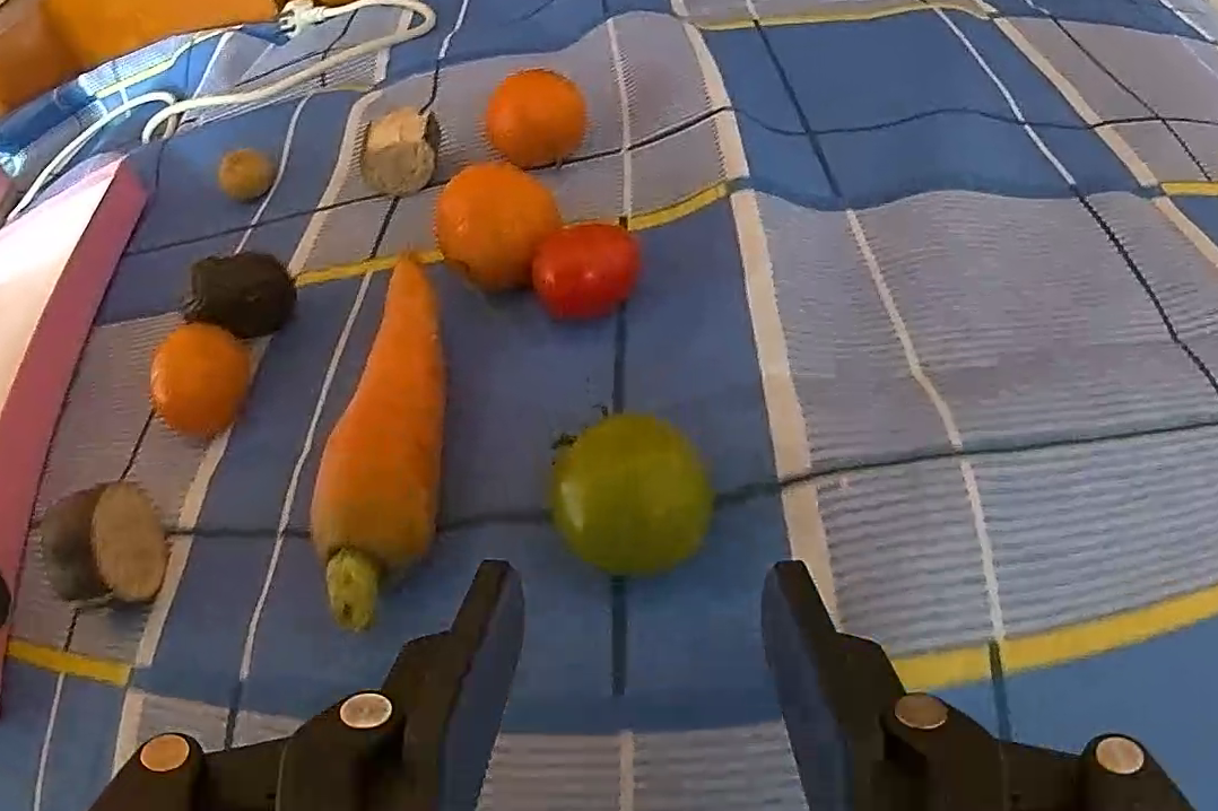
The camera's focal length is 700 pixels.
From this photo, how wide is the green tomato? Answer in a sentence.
The width across the green tomato works out to 3.2 cm.

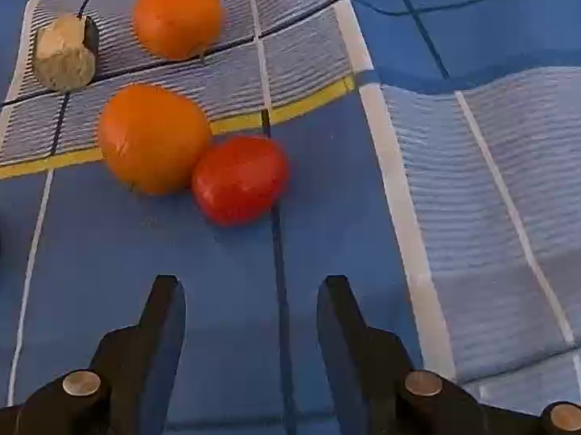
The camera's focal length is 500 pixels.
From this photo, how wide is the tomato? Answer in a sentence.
The width across the tomato works out to 3.0 cm.

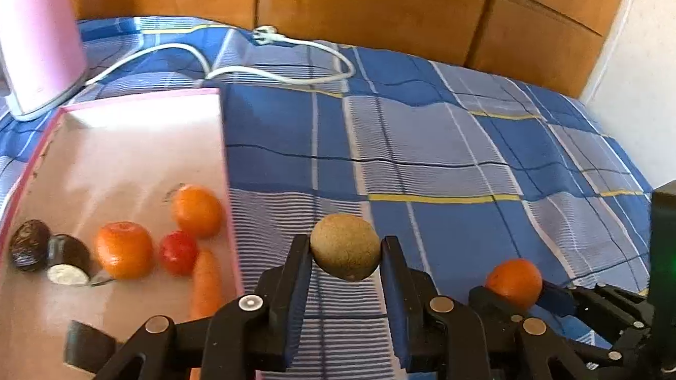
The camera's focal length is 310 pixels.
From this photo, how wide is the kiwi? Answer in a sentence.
The width across the kiwi works out to 2.6 cm.

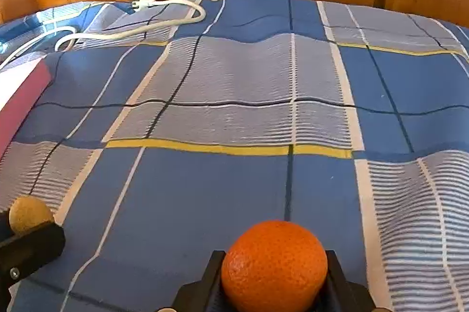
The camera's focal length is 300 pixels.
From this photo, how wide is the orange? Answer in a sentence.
The width across the orange works out to 3.7 cm.

